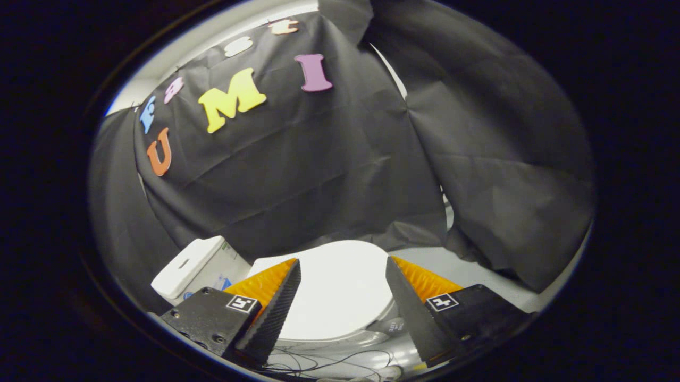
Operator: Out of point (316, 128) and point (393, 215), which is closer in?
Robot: point (316, 128)
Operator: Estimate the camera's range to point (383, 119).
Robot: 808 mm
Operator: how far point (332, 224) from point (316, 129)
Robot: 663 mm
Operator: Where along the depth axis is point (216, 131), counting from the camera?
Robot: 750 mm
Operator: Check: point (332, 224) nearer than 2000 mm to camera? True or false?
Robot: true
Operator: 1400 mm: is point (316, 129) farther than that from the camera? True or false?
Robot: false
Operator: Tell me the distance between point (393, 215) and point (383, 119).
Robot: 658 mm
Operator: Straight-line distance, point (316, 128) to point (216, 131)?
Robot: 616 mm
